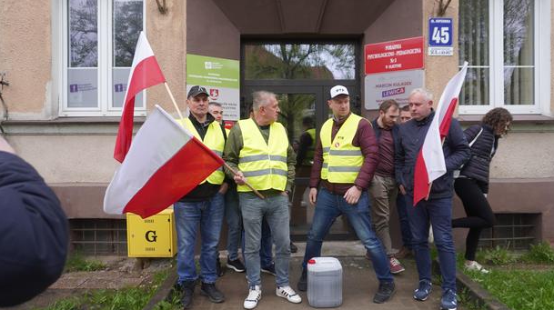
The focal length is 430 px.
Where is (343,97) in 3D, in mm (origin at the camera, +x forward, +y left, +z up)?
(4061, -632, 545)

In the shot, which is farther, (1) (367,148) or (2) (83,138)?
(2) (83,138)

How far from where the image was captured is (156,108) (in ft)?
10.4

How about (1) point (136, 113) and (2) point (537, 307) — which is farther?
(1) point (136, 113)

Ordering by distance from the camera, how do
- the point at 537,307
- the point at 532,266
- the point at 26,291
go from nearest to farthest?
the point at 26,291, the point at 537,307, the point at 532,266

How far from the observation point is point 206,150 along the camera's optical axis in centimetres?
350

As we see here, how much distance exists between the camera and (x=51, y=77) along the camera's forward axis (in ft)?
18.7

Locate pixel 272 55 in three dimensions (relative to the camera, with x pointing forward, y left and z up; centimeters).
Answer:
(617, 6, 144)

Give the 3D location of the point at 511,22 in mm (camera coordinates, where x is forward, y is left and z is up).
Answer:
(6040, -3345, 1893)

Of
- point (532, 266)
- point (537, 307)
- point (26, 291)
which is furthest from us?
point (532, 266)

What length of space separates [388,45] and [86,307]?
4.71 metres

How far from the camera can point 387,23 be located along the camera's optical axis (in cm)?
577

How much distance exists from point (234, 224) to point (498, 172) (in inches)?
145

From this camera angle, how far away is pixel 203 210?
13.3ft

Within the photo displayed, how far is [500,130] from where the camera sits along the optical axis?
4561mm

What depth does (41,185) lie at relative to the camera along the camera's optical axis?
1.23 metres

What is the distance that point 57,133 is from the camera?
570 centimetres

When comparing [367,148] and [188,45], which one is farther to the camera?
[188,45]

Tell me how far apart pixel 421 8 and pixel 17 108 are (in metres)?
5.46

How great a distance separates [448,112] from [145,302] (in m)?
3.29

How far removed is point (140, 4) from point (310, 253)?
4.13m

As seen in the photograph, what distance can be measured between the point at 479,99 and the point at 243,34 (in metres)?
3.46

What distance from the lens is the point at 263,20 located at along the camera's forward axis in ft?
19.1
